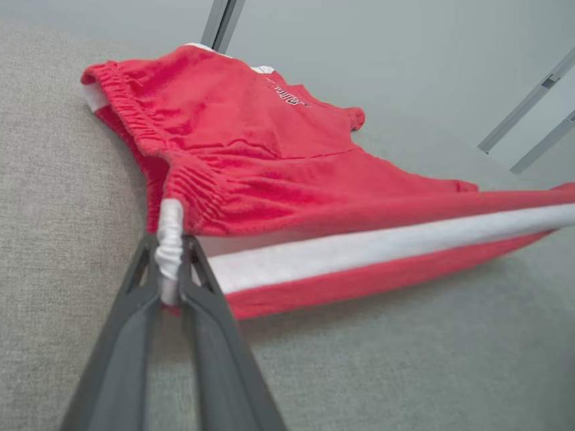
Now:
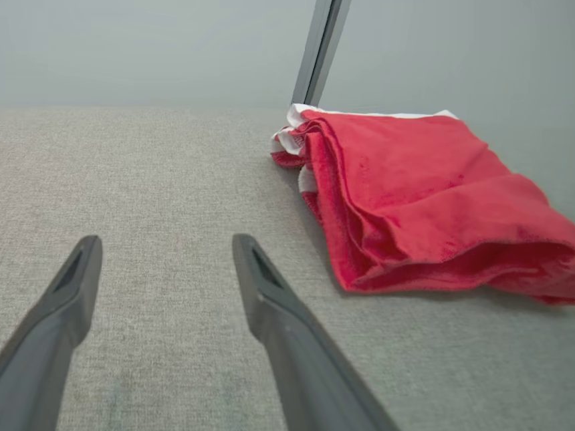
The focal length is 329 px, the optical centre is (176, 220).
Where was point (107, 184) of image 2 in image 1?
out of view
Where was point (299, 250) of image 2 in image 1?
hidden
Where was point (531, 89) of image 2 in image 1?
[395, 84]
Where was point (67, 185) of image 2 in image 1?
out of view
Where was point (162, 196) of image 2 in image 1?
[37, 97]
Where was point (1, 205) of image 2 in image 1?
out of view
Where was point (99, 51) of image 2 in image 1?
out of view
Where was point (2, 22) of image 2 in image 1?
out of view
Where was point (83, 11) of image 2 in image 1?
out of view
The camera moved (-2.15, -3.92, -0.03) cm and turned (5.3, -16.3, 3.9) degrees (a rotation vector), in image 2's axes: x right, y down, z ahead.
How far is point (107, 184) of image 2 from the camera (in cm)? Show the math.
In image 1: out of view, so can't triangulate
Depth by eye ≈ 25.7 cm
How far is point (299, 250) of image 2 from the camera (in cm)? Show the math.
In image 1: hidden, so can't triangulate
Depth by eye ≈ 20.8 cm
